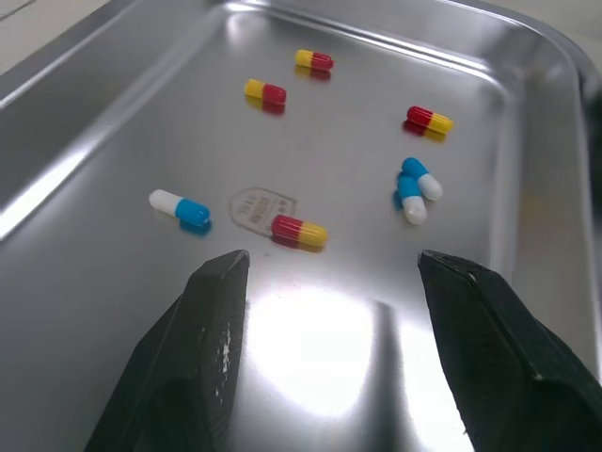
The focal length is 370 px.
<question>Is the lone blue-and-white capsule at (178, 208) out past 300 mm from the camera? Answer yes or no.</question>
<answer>No</answer>
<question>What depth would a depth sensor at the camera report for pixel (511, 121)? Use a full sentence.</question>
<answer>The z-distance from the camera to pixel (511, 121) is 172 mm.</answer>
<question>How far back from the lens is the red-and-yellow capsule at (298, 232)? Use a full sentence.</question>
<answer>The red-and-yellow capsule at (298, 232) appears at a camera distance of 133 mm.</answer>
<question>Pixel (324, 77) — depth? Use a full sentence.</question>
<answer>Pixel (324, 77) appears at a camera distance of 194 mm.</answer>
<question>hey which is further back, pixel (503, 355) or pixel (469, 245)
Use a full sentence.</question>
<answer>Between pixel (503, 355) and pixel (469, 245), the object deeper in the scene is pixel (469, 245).</answer>
